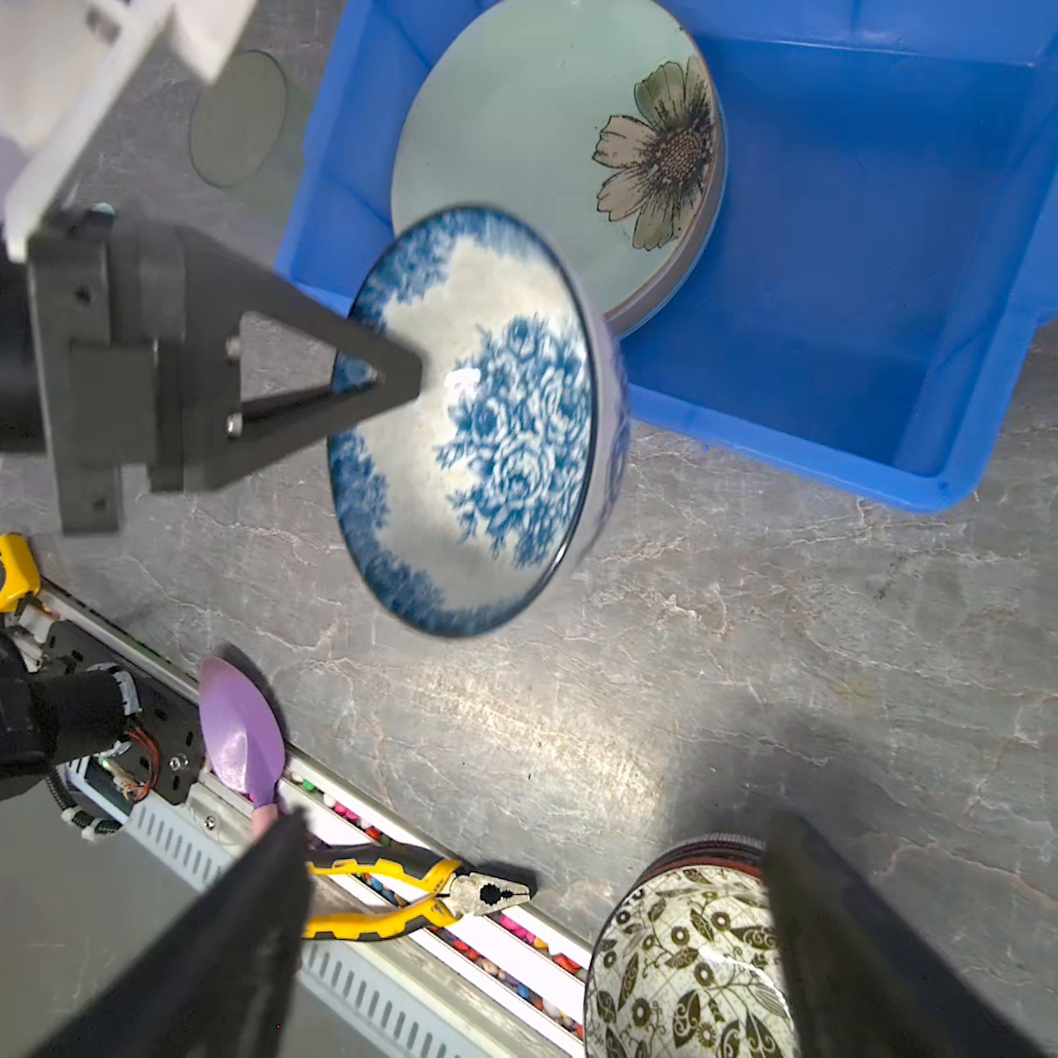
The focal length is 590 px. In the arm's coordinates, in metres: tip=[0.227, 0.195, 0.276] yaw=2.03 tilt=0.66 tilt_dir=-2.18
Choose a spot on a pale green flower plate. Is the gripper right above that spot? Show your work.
Pale green flower plate: pixel (566, 115)
Where the gripper would land: (690, 647)
Offset right in the picture ≈ -0.062 m
Offset up in the picture ≈ 0.296 m
Picture right, in the arm's axes = (cos(yaw), sin(yaw)) = (cos(2.03), sin(2.03)) = (-0.443, 0.896)
Picture up, in the arm's axes = (-sin(yaw), cos(yaw)) = (-0.896, -0.443)
Move = offset right × picture right + offset up × picture up = -0.062 × (-0.443, 0.896) + 0.296 × (-0.896, -0.443) = (-0.238, -0.187) m
Target = tip + move = (0.227, 0.195) + (-0.238, -0.187) = (-0.011, 0.008) m
Distance to move = √((-0.238)² + (-0.187)²) = 0.303 m
Lined up (within 0.02 m)? 0.303 ≥ 0.02, so no
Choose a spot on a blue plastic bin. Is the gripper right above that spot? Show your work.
Blue plastic bin: pixel (936, 126)
Where the gripper would land: (690, 647)
Offset right in the picture ≈ 0.133 m
Offset up in the picture ≈ 0.260 m
Picture right, in the arm's axes = (cos(yaw), sin(yaw)) = (cos(2.03), sin(2.03)) = (-0.443, 0.896)
Picture up, in the arm's axes = (-sin(yaw), cos(yaw)) = (-0.896, -0.443)
Move = offset right × picture right + offset up × picture up = 0.133 × (-0.443, 0.896) + 0.260 × (-0.896, -0.443) = (-0.292, 0.004) m
Target = tip + move = (0.227, 0.195) + (-0.292, 0.004) = (-0.065, 0.199) m
Distance to move = √((-0.292)² + 0.004²) = 0.292 m
Lined up (within 0.02 m)? 0.292 ≥ 0.02, so no
